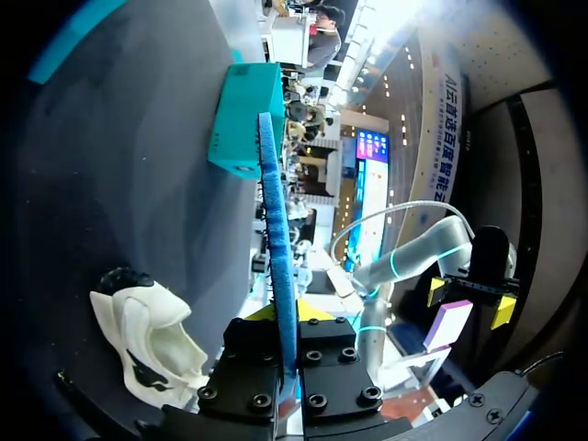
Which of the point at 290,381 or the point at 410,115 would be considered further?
the point at 410,115

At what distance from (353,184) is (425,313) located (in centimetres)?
531.2

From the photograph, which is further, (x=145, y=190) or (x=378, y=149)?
(x=378, y=149)

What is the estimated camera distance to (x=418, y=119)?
492.7 centimetres

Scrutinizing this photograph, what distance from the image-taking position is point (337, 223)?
7.353 m

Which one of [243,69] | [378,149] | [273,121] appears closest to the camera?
[243,69]

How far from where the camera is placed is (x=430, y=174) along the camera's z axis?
17.354ft

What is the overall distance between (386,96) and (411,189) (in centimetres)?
409.8

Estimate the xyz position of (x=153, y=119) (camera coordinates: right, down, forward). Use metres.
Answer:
(-0.204, -0.155, 0.201)

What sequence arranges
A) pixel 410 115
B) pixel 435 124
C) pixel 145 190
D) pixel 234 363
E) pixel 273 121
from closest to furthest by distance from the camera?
pixel 234 363, pixel 145 190, pixel 273 121, pixel 435 124, pixel 410 115

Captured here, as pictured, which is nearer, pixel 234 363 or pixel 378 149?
pixel 234 363

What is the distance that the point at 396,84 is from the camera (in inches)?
211.99

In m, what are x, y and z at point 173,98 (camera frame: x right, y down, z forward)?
(-0.198, -0.210, 0.227)

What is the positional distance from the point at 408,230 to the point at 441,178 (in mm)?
2348

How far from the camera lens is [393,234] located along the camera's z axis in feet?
21.147

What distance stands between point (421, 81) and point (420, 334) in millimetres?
8129

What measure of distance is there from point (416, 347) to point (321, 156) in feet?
23.088

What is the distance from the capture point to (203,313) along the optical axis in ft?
1.517

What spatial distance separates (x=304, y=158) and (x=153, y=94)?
714.0cm

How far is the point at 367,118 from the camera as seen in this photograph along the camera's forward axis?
253.51 inches

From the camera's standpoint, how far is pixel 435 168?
5.216 m

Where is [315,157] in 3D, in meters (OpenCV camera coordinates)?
(0.859, -2.514, 6.920)

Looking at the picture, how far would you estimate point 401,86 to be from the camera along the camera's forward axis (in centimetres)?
520.0
